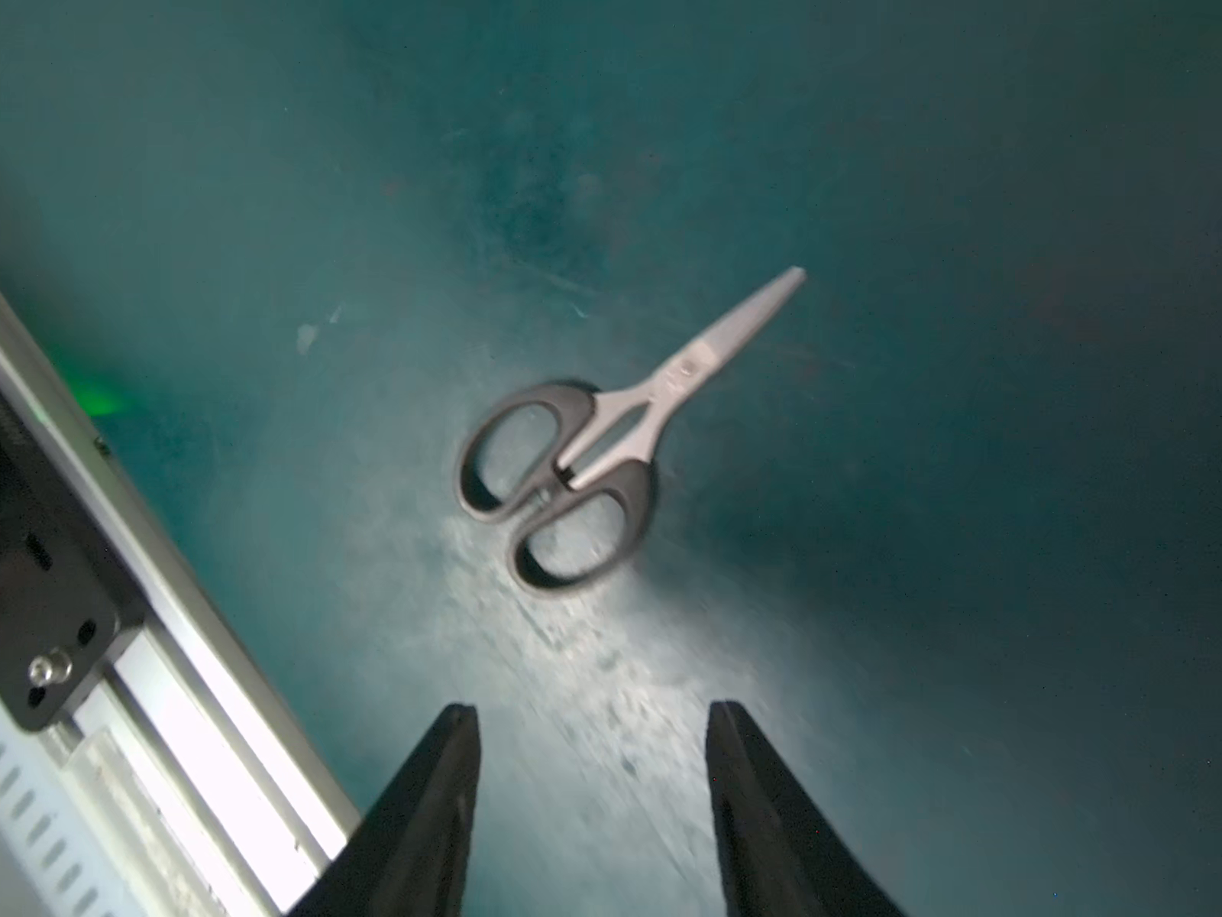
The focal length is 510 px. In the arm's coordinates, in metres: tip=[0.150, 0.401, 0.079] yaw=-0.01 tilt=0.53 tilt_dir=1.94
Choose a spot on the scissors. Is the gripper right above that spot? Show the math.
Scissors: at (586, 412)
Spot straight below the gripper: (626, 639)
Error right in the picture ≈ -0.012 m
Error up in the picture ≈ 0.065 m
Picture right, in the arm's axes = (cos(yaw), sin(yaw)) = (cos(-0.01), sin(-0.01)) = (1.000, -0.010)
Picture up, in the arm's axes = (-sin(yaw), cos(yaw)) = (0.010, 1.000)
Move = error right · picture right + error up · picture up = -0.012 · (1.000, -0.010) + 0.065 · (0.010, 1.000) = (-0.011, 0.065) m
Goal = tip + move = (0.150, 0.401) + (-0.011, 0.065) = (0.139, 0.466) m
Length of the move = √((-0.011)² + 0.065²) = 0.066 m
Lined up (within 0.02 m)? 0.066 ≥ 0.02, so no
